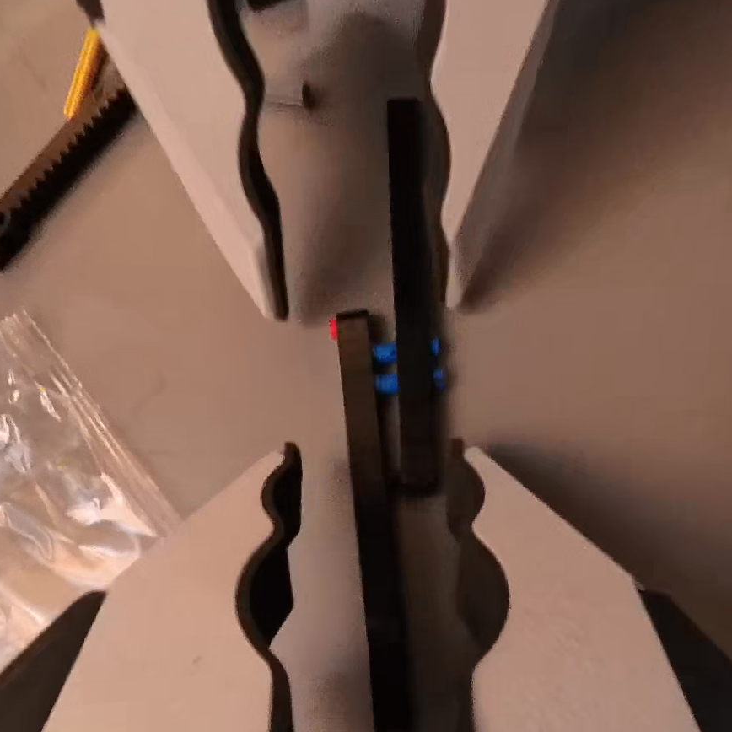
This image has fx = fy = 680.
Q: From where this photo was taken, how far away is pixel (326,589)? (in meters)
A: ~0.155 meters
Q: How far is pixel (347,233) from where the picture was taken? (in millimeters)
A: ~189 millimeters
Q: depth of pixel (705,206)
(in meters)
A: ~0.178 meters
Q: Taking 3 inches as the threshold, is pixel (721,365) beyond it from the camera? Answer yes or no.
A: Yes
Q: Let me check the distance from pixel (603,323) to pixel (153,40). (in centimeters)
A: ~11.0 centimeters
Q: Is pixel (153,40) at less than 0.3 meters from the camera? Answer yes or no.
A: Yes
